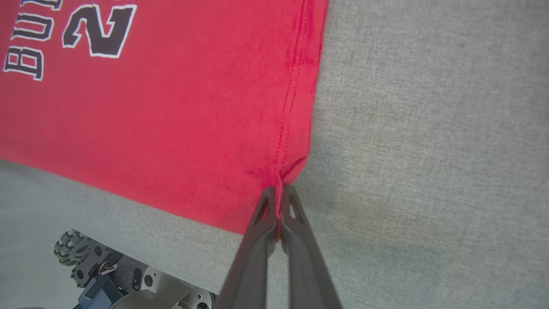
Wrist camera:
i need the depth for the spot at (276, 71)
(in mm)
Roughly 129 mm from the viewpoint.

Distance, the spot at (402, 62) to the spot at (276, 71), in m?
That's roughly 0.071 m.

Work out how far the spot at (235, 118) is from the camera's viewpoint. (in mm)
Depth: 137 mm.

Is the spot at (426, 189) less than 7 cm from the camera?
no

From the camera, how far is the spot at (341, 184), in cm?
Close to 13.0 cm.

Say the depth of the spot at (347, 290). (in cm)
Estimated at 13.7 cm.

